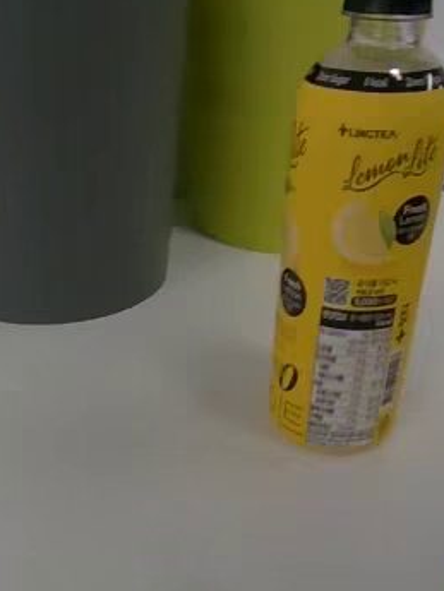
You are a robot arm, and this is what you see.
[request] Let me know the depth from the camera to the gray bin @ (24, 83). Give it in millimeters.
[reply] I'd estimate 358 mm.
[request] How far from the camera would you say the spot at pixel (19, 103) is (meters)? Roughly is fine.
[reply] 0.36 m or so.
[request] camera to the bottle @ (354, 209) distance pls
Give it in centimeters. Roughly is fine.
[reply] It's about 26 cm away.
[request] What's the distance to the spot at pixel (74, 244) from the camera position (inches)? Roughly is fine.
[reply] 16 in, roughly.
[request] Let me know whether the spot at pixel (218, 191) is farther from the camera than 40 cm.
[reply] yep
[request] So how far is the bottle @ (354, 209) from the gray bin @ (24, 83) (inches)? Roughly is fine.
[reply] Roughly 8 in in a straight line.
